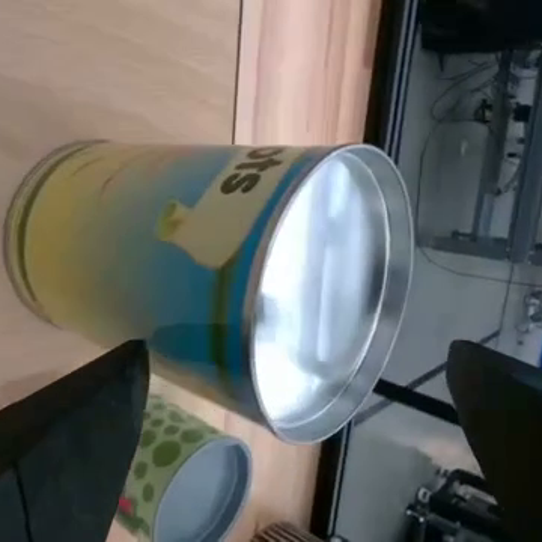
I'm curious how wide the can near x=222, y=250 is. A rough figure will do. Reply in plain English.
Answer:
The can near x=222, y=250 has a width of 61 millimetres.
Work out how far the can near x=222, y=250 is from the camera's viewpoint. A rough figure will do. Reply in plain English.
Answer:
The can near x=222, y=250 sits 101 millimetres from the camera.
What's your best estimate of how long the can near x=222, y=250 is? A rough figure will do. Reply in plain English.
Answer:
The object referred to as the can near x=222, y=250 is roughly 121 millimetres long.
